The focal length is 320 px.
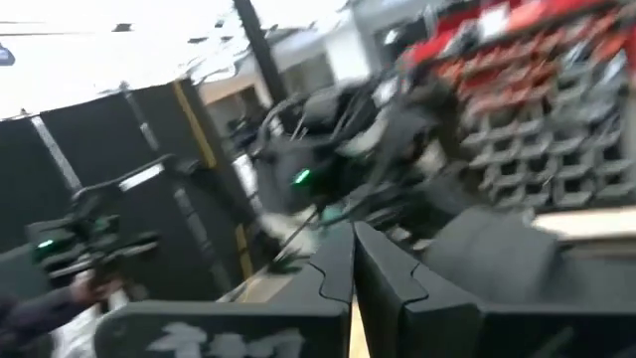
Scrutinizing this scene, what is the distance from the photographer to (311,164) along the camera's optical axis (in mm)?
311

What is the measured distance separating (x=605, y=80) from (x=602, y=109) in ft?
0.511

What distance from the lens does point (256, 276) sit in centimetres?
269.0

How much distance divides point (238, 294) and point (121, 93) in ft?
5.511

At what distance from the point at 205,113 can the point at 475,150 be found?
2003 millimetres

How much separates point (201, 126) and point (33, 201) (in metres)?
1.117

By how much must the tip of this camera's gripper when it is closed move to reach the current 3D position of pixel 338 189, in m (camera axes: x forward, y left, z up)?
(0.218, -0.009, 0.010)

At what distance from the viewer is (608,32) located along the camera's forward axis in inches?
64.84

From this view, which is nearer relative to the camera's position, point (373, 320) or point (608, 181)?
point (373, 320)

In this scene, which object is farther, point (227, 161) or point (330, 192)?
point (227, 161)

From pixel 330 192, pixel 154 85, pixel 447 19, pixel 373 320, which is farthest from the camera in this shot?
pixel 447 19

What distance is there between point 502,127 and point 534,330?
2315 millimetres

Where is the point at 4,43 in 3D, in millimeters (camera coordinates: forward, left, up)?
(2049, 2026, 888)

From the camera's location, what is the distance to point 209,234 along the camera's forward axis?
2455 millimetres

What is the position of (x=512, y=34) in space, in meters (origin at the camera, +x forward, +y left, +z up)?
(1.818, -1.103, 0.842)

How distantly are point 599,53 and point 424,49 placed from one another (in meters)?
1.033

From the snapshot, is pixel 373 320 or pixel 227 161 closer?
pixel 373 320

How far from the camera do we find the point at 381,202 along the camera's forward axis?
26.2 cm

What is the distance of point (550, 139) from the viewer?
75.00 inches

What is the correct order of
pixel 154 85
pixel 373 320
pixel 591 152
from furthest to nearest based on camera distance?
pixel 154 85, pixel 591 152, pixel 373 320

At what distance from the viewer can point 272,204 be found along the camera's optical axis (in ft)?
1.067

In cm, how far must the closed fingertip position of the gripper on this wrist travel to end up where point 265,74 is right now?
67.8

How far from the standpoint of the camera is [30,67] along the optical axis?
210.8 cm

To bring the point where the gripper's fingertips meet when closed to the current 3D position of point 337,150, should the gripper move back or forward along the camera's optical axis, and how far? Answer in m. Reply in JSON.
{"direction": "forward", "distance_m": 0.220}

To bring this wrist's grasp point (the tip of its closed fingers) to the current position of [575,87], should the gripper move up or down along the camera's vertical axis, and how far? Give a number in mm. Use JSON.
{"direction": "up", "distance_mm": 539}

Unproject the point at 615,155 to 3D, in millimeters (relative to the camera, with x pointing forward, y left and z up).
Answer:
(1776, -1656, 144)

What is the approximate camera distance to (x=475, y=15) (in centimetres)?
369.6
